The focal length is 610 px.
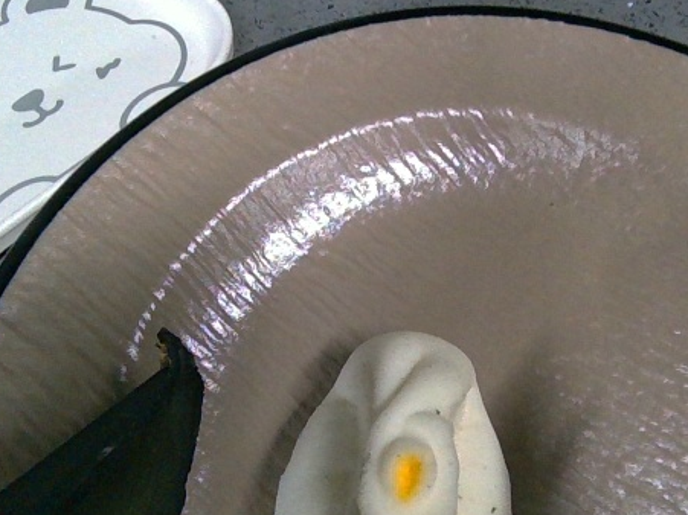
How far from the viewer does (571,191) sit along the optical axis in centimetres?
15.8

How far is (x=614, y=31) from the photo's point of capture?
0.499ft

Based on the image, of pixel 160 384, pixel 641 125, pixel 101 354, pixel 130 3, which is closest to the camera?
pixel 160 384

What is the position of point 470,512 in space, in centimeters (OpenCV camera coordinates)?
(2.3, 4.7, 11.0)

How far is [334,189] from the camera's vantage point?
16.0cm

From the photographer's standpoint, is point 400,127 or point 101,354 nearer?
point 101,354

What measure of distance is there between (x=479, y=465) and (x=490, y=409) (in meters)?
0.025

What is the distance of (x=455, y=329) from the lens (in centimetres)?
14.7

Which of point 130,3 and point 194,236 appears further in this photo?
point 130,3

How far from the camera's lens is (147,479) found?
0.274 feet

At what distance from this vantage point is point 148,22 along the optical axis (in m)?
0.250

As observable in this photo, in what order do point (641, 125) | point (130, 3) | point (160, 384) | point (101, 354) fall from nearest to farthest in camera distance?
1. point (160, 384)
2. point (101, 354)
3. point (641, 125)
4. point (130, 3)

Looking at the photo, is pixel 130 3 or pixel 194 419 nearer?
pixel 194 419

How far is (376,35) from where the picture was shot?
0.521 ft

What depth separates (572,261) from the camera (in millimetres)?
152

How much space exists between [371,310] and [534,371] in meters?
0.042

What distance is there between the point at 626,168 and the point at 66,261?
138mm

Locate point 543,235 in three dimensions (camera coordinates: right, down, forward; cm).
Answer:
(5.2, -0.6, 15.6)

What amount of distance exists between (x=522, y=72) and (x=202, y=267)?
98 millimetres

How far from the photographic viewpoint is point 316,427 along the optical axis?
122 millimetres

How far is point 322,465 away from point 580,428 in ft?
0.197

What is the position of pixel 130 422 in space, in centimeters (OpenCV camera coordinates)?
(-2.8, 2.2, 8.2)
